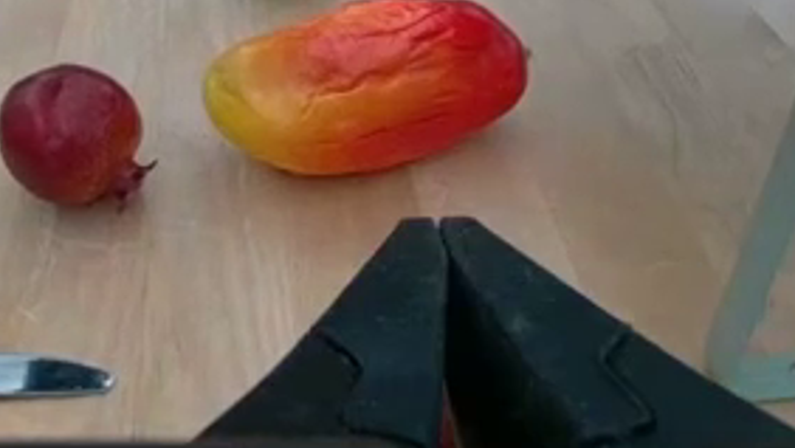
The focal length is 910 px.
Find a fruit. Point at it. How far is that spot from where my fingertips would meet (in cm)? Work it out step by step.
Where the fingertips would meet: pixel (435, 249), depth ≈ 10.9 cm
Fruit: pixel (362, 88), depth ≈ 31.8 cm
Ahead = object depth − fingertip depth = 31.8 − 10.9 = 20.9 cm
Right of the fingertips ≈ -0.5 cm
Down from the fingertips ≈ -2.1 cm
Total distance = √(ahead² + right² + down²) = √(20.9² + (-0.5)² + (-2.1)²) = 21.0 cm
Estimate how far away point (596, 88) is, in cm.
39.0
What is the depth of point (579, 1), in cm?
44.9
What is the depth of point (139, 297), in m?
0.293
